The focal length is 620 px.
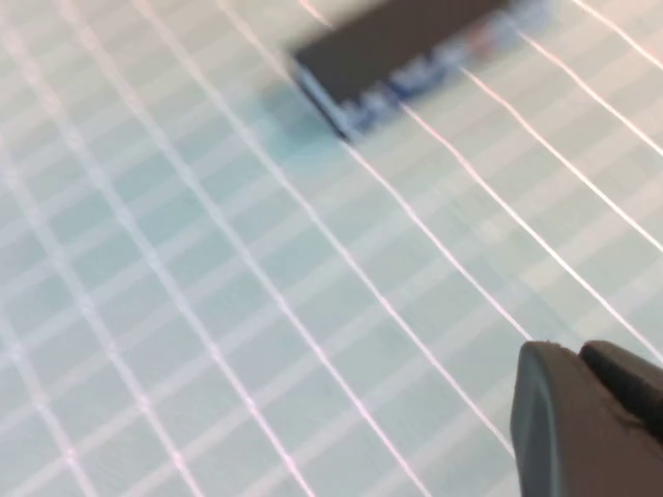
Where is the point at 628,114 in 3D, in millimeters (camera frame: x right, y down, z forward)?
(187, -89, 392)

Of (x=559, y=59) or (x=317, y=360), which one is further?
(x=559, y=59)

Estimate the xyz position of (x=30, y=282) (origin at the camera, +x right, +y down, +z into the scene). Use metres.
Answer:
(-0.188, 0.016, 0.400)

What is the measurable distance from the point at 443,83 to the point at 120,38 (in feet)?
0.794

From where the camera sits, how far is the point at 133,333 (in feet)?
1.238

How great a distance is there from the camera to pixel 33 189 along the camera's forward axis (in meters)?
0.427

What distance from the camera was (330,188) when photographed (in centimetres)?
39.9

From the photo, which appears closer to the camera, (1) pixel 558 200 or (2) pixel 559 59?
(1) pixel 558 200

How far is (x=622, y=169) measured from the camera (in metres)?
0.378

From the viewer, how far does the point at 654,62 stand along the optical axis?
404mm

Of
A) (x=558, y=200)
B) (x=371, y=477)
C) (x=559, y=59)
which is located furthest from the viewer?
(x=559, y=59)

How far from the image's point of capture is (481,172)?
1.278 ft

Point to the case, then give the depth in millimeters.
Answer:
(410, 53), 388 millimeters

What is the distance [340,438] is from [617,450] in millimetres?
276

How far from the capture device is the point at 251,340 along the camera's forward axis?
14.42 inches

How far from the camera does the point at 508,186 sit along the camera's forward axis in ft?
1.258

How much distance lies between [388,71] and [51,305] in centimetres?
25.4

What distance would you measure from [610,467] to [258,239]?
1.084 feet
